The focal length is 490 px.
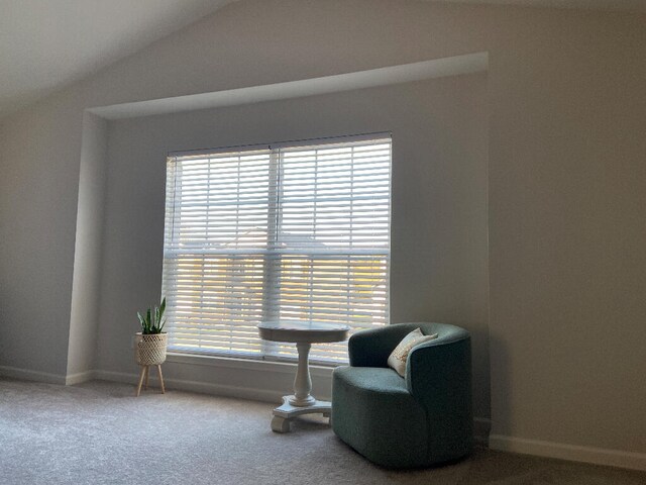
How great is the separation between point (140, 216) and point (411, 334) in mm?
2904

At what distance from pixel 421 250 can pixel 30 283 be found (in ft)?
12.1

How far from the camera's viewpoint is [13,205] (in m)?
4.80

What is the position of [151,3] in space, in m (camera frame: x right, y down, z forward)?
(-1.37, -1.91, 3.89)

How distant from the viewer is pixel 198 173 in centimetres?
454

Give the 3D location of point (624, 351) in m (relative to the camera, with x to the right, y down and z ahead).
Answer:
(1.71, 0.62, 2.75)

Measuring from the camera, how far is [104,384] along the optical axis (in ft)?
14.6

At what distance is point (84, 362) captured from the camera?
15.1 ft

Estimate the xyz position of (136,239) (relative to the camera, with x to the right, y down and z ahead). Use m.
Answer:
(-1.79, -0.02, 4.66)

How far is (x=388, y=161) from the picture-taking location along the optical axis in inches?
151

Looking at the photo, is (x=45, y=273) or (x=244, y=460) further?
(x=45, y=273)

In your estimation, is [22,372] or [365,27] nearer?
[365,27]

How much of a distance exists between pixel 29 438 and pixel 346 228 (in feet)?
8.38

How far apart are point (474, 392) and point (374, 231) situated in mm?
1384

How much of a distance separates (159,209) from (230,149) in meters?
0.92

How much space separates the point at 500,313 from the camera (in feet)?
9.90

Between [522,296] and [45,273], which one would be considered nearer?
[522,296]

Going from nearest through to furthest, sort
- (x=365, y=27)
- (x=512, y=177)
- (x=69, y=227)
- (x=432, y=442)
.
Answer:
(x=432, y=442)
(x=512, y=177)
(x=365, y=27)
(x=69, y=227)

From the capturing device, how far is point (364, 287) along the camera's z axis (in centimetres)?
382

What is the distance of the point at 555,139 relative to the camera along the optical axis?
2984mm

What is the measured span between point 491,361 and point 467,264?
2.45ft

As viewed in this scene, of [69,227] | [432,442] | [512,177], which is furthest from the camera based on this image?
[69,227]

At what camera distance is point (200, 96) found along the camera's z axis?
13.8 ft
